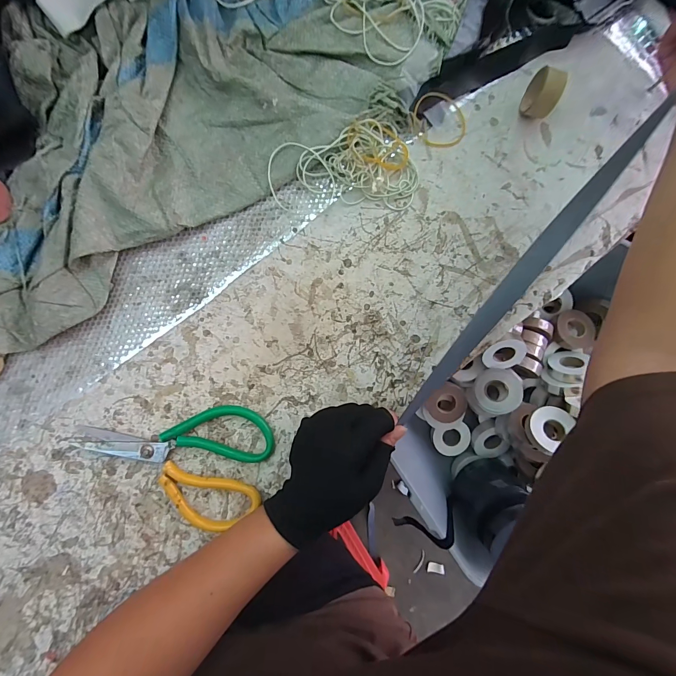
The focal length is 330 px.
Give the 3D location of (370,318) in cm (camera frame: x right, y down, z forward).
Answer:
(3.5, -2.1, 35.1)

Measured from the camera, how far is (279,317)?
349mm

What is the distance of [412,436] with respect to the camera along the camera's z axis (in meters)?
0.720

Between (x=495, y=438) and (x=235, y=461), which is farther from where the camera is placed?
(x=495, y=438)

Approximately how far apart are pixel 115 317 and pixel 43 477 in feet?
0.572

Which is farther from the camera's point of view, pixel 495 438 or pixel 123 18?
pixel 495 438

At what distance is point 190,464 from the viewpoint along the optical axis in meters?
0.336

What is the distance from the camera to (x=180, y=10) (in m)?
0.326

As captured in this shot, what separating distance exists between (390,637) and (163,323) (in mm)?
472

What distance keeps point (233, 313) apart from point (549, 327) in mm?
643

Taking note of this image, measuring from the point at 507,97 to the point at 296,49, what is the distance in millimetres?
239

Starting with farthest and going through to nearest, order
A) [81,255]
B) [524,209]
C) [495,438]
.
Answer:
[495,438] → [524,209] → [81,255]

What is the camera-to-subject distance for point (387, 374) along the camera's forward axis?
34.7 centimetres

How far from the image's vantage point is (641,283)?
26.7 cm

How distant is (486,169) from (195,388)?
0.394 m

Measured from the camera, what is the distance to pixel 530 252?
29.6 centimetres

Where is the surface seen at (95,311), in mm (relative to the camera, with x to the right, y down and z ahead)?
(-244, -27, 333)

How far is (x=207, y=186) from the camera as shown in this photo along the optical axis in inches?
13.58

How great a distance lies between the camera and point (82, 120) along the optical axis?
1.024 ft

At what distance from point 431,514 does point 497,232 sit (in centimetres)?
52.6

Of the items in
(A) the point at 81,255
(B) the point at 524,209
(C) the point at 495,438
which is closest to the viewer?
(A) the point at 81,255

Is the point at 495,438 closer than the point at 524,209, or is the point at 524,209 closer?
the point at 524,209

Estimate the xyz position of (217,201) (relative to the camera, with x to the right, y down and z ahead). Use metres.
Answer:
(-0.126, -0.143, 0.346)
